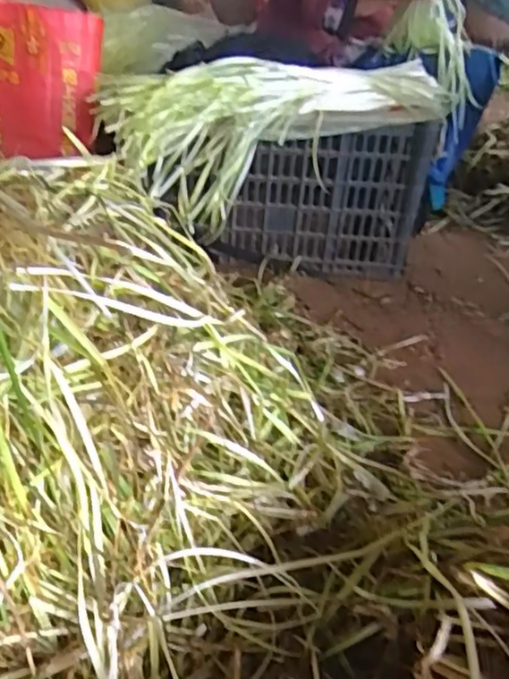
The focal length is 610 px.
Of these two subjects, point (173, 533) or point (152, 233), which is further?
point (152, 233)

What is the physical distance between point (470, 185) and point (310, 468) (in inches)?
47.00

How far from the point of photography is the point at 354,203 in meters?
1.185

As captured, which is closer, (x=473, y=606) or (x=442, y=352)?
(x=473, y=606)

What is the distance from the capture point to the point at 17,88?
1.194 metres

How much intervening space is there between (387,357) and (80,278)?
626 mm

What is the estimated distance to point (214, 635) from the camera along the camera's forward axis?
52.1 centimetres

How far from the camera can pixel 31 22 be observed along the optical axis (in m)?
1.153

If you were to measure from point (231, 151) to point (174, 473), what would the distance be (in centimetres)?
68.1

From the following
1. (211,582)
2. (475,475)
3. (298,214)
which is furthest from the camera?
(298,214)

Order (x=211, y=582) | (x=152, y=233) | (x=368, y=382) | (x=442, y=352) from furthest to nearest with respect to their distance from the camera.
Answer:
(x=442, y=352)
(x=368, y=382)
(x=152, y=233)
(x=211, y=582)

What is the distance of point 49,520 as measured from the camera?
0.480 m

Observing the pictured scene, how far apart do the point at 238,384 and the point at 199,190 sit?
0.556m

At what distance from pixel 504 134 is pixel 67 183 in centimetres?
133.9

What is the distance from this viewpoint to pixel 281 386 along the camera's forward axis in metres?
0.645

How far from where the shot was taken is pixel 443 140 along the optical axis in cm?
111.2

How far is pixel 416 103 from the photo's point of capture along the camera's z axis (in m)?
1.177

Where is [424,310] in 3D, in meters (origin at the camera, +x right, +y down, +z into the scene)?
(0.313, -0.048, 1.177)

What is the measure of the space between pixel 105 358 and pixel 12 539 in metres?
0.167

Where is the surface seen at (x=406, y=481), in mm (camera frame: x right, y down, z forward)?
(185, 176, 752)

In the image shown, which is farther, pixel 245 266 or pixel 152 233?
pixel 245 266

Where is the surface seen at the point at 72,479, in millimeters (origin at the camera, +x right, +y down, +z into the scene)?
(-153, 118, 498)

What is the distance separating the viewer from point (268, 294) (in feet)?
3.725
